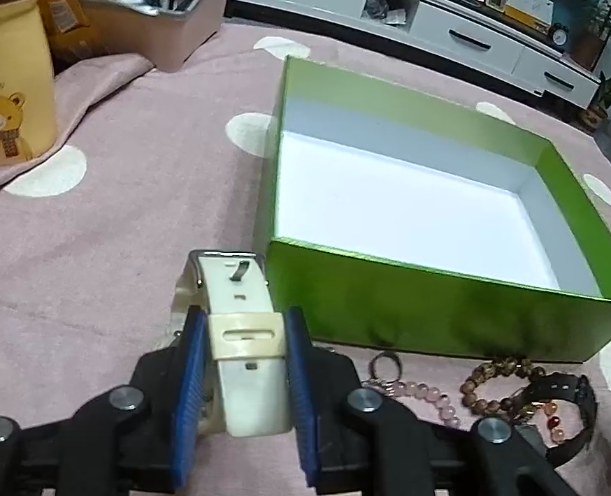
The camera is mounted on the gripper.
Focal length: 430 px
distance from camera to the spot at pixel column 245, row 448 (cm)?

18.9 centimetres

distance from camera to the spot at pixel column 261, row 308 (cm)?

11.9 centimetres

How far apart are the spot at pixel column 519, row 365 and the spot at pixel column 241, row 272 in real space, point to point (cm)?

23.0 centimetres

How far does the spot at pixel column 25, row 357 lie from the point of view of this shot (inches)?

7.0 inches

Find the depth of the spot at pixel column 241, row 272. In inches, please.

4.9 inches

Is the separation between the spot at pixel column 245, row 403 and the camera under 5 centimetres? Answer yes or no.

no

